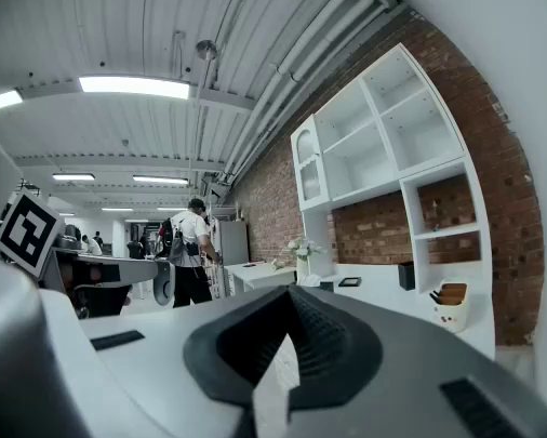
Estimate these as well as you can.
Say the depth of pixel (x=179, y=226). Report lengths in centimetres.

145.9 centimetres.

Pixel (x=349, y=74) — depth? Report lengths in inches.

37.8 inches.

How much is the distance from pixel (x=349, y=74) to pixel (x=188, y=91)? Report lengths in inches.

57.8 inches.

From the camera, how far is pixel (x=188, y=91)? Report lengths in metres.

1.219 metres.

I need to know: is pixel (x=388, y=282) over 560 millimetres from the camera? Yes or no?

Yes.

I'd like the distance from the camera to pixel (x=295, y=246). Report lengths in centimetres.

91.3 centimetres.

